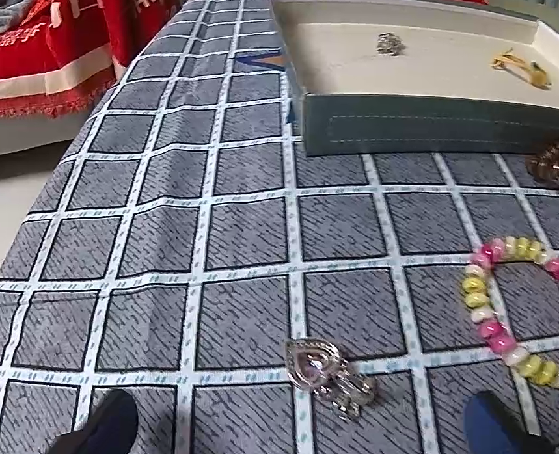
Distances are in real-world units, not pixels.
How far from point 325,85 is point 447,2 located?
0.662 feet

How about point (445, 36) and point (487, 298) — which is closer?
point (487, 298)

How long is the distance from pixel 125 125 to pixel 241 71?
9.3cm

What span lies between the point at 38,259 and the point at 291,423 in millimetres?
135

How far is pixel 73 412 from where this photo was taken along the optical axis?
0.117m

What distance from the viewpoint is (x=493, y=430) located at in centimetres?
8.1

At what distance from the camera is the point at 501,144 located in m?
0.198

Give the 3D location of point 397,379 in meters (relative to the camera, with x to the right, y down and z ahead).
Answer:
(0.039, 0.049, 0.121)

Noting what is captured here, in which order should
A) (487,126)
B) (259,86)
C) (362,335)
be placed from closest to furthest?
(362,335), (487,126), (259,86)

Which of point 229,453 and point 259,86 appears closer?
point 229,453

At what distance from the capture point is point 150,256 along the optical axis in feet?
0.527

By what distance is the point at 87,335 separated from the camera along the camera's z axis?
0.452 feet

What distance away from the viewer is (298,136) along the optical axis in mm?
213

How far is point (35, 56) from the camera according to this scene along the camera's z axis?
74.5 centimetres

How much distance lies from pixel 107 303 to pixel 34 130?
3.235ft

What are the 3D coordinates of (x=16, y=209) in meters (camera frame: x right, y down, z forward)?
(-0.780, -0.077, 1.010)

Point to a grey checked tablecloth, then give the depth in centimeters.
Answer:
(231, 236), 16.7 centimeters

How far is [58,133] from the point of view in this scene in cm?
91.4
